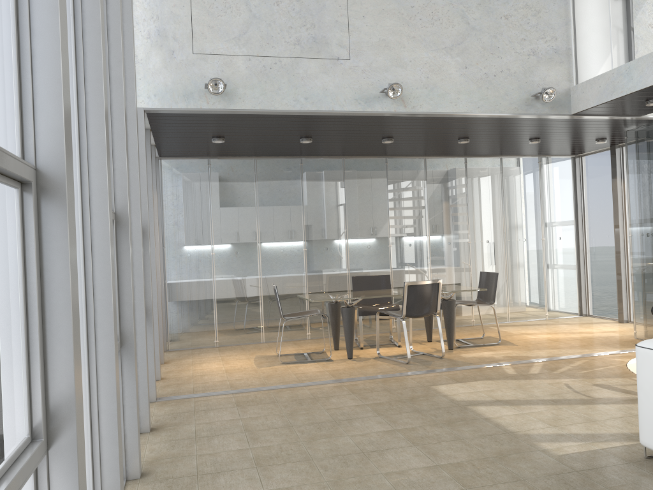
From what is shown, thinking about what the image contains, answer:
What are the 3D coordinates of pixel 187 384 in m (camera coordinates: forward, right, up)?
(5.82, -1.43, -1.43)

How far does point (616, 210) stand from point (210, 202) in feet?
20.0

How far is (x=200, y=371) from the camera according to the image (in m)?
6.42

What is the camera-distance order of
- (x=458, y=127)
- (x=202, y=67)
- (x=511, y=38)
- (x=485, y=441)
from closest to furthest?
(x=485, y=441), (x=202, y=67), (x=511, y=38), (x=458, y=127)

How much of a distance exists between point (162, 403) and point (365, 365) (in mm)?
2301

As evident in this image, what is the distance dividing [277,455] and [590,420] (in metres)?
2.29

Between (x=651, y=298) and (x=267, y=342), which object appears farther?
(x=267, y=342)

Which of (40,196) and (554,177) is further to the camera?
(554,177)

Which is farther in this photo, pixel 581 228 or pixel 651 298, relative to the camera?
pixel 581 228

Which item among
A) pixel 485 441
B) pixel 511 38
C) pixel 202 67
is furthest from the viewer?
pixel 511 38

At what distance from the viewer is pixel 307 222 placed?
8341mm

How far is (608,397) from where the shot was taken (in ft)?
15.4

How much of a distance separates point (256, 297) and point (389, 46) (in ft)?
13.3

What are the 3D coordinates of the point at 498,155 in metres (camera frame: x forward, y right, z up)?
(9.12, 2.78, 1.43)

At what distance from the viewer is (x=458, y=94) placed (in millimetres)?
5955

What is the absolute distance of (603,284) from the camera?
359 inches

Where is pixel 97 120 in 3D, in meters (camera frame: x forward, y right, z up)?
(2.52, -1.02, 0.56)

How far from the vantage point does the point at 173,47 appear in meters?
5.27

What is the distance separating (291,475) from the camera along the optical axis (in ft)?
11.0

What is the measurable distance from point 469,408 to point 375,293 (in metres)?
2.74

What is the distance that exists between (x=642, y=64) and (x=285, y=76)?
3.37 metres

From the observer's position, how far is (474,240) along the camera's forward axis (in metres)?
8.99

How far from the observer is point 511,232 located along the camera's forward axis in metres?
9.19
